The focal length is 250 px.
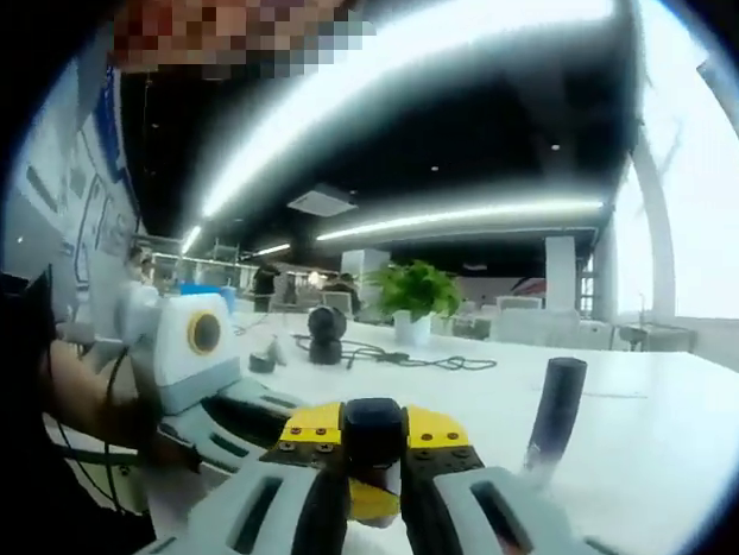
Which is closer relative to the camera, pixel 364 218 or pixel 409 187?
pixel 409 187

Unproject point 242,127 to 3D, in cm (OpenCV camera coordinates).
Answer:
(-138.1, -161.2, 210.7)

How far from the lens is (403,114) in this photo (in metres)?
1.99

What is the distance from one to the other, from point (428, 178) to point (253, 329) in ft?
9.42

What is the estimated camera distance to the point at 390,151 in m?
2.59

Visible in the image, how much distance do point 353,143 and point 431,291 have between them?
2275 mm

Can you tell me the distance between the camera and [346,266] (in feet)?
16.50

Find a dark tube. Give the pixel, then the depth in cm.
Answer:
(551,403), 14.1 cm

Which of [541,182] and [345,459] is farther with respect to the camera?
[541,182]

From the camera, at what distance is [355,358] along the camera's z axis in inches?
25.29

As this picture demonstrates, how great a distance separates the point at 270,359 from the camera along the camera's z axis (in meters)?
0.46

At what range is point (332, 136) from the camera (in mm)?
2392

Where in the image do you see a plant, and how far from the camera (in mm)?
(411,290), 868 mm

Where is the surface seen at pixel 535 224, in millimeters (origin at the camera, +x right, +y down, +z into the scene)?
(2705, -910, 3429)

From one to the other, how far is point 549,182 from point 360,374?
3347mm

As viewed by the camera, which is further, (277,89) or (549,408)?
(277,89)

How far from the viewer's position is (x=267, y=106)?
1845mm

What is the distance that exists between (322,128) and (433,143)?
117.1 centimetres

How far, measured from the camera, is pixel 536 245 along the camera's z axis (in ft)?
13.70
